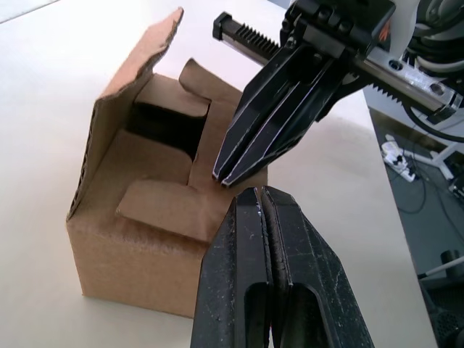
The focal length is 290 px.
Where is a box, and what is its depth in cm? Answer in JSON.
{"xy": [147, 213], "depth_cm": 9.4}
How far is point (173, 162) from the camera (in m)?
0.115
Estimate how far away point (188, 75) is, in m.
0.144
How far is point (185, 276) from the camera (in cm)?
10.7
